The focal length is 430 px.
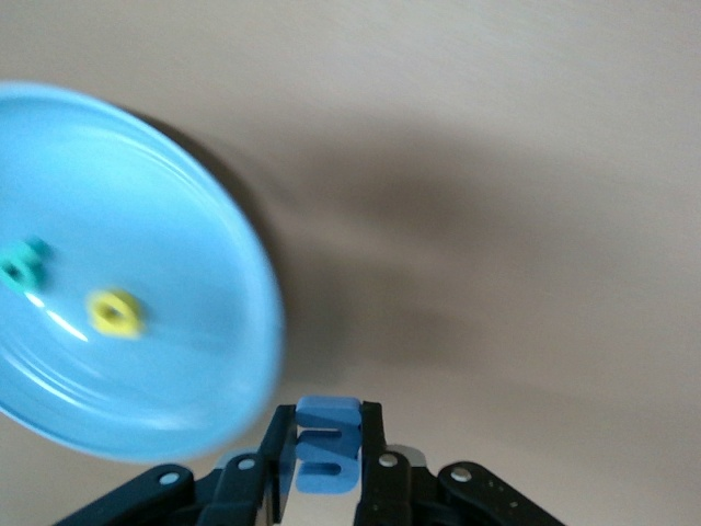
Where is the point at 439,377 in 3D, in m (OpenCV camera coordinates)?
(0.045, 0.058, 0.224)

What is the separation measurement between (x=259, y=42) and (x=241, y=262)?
0.315ft

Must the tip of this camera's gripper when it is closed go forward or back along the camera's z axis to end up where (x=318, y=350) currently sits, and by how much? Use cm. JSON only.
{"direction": "forward", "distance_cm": 6.3}

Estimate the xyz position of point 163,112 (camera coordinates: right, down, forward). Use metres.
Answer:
(-0.085, -0.070, 0.189)

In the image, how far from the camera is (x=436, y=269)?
0.201m

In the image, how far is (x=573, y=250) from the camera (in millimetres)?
189

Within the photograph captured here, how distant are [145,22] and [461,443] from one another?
0.848 ft

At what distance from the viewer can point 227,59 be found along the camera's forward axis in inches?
7.00

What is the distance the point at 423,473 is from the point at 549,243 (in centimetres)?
11.9

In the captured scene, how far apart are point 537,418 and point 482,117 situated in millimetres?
158

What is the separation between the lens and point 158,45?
0.179 meters

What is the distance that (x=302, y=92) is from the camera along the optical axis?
0.179 metres

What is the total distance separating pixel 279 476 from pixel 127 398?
6.46 inches

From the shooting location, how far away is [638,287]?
0.192 metres

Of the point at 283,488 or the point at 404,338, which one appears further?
the point at 404,338

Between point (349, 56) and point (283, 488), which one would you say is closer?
point (283, 488)

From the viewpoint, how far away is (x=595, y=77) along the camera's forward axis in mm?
163

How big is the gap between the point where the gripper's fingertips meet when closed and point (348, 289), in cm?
7.0

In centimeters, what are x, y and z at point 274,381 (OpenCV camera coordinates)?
(-4.5, 6.4, 23.8)

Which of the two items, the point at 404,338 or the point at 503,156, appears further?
the point at 404,338

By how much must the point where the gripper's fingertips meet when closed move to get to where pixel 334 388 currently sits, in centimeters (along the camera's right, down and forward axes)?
(0.0, 0.5, 7.1)

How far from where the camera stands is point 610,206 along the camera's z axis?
0.591 feet

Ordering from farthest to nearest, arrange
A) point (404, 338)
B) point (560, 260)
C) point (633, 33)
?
point (404, 338) → point (560, 260) → point (633, 33)

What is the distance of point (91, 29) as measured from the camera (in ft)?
0.591

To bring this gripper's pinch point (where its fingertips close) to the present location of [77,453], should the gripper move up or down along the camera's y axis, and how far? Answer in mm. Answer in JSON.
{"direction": "down", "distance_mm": 63}

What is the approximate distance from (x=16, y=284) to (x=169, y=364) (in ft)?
0.291

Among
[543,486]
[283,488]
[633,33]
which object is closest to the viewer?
[283,488]
